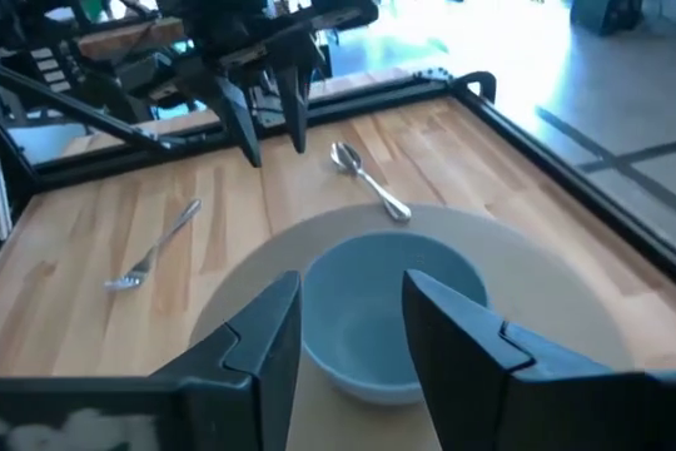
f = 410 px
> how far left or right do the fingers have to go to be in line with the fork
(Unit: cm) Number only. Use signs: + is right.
-23.1
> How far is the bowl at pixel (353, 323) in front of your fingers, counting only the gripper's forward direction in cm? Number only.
21.4
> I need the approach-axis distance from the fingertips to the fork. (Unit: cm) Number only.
31.6
